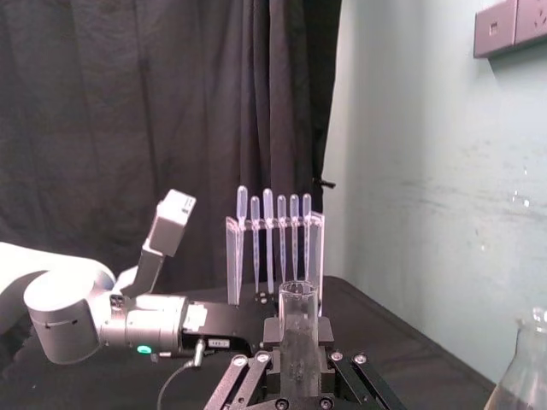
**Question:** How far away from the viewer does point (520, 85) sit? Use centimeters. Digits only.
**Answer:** 63.8

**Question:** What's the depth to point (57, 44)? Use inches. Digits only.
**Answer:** 39.8

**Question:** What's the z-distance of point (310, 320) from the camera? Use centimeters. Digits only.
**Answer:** 14.5

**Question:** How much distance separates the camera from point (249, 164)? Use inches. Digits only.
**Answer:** 39.3

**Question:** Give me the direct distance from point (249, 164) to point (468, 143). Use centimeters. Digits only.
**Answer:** 57.0

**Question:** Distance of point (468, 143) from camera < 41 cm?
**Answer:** no

